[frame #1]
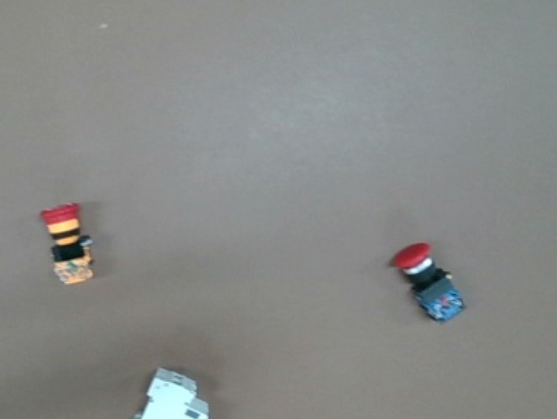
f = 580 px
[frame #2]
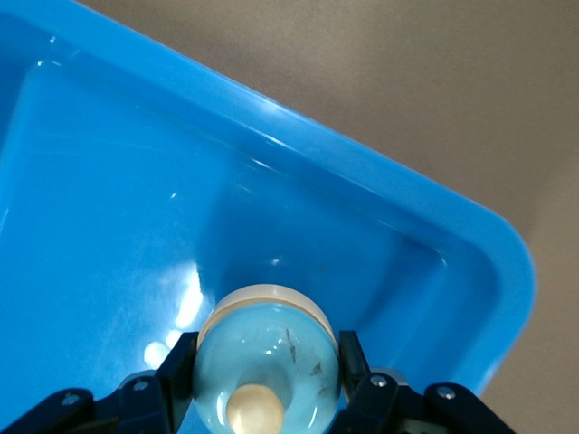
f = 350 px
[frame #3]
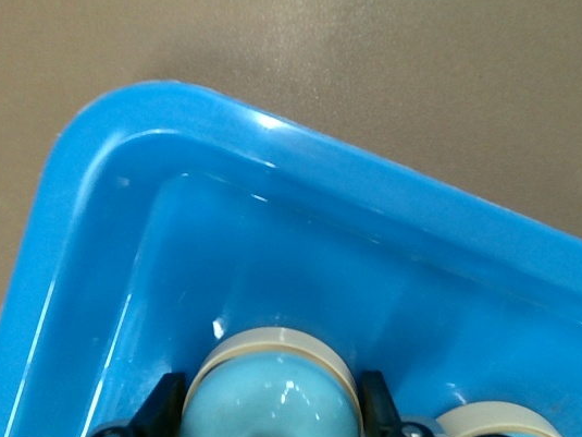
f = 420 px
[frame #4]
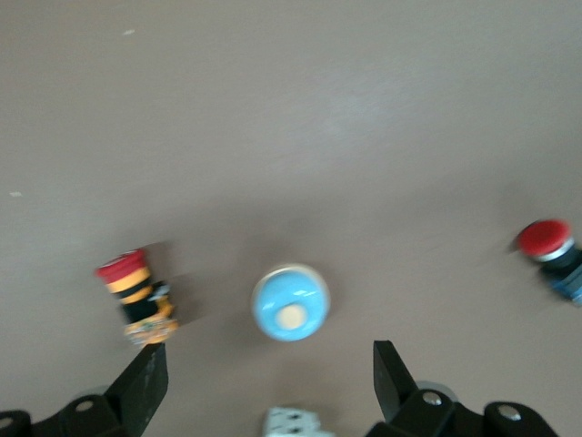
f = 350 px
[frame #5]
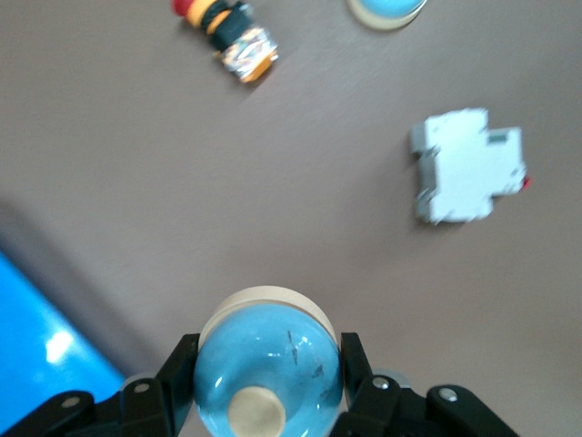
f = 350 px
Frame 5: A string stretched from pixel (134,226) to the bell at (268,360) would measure 0.22 m.
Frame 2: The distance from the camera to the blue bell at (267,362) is 0.12 m.
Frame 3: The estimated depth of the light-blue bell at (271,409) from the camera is 0.12 m.
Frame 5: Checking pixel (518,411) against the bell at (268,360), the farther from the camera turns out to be pixel (518,411).
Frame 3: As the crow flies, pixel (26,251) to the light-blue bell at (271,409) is 0.08 m.
